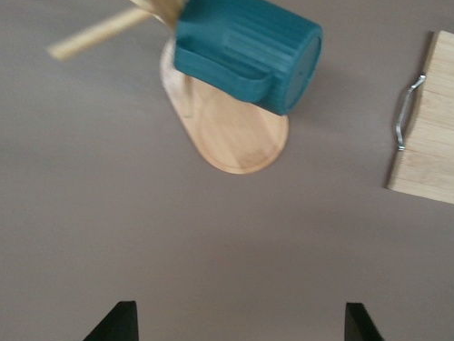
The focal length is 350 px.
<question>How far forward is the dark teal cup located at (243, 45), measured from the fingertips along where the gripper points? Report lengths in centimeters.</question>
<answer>About 10.0 centimeters.</answer>
